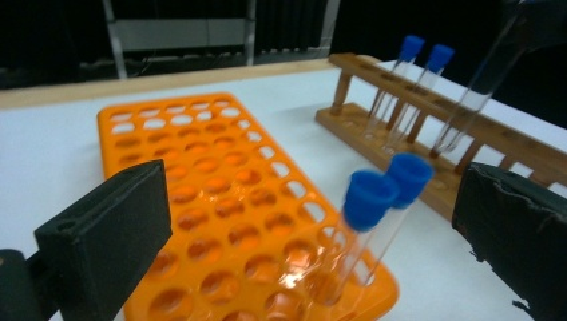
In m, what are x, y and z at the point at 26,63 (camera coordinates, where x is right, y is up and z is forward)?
(-1.316, 0.499, 1.474)

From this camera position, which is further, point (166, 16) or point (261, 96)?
point (166, 16)

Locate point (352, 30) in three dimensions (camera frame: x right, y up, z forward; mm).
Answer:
(349, 664, 1465)

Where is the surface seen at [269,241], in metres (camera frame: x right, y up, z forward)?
(-0.008, -0.044, 0.161)

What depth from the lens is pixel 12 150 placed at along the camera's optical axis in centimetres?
26.3

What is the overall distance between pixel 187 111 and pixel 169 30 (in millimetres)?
1559

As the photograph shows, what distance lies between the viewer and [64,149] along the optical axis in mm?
273

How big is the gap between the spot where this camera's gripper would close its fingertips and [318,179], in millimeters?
173

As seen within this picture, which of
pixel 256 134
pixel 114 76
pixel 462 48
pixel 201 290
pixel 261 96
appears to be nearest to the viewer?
pixel 201 290

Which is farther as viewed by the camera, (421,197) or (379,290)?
(421,197)

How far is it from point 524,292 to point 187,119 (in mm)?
257

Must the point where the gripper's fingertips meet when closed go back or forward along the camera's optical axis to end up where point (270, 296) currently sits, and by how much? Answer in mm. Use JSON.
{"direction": "forward", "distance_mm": 24}

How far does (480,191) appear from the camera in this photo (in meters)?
0.07

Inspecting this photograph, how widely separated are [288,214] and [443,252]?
143 mm

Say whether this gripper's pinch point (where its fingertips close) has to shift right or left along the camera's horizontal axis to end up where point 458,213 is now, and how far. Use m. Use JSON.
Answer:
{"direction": "right", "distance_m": 0.041}

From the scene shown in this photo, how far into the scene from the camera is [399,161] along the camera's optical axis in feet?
0.38

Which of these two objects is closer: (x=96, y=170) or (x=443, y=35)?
(x=96, y=170)

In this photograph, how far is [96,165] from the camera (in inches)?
10.32

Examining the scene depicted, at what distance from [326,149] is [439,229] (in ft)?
0.45

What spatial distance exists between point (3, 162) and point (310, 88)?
370 millimetres

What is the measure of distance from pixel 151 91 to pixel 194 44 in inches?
58.00

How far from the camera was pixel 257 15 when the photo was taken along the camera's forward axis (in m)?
2.26

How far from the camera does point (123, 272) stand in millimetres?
65

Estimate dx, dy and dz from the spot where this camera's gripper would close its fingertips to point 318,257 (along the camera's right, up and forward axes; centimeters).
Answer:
(1.0, -4.5, 4.3)

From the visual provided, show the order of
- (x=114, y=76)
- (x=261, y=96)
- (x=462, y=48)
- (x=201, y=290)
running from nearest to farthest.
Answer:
(x=201, y=290)
(x=261, y=96)
(x=462, y=48)
(x=114, y=76)

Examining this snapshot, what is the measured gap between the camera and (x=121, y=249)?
64 mm

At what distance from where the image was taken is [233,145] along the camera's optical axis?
232 mm
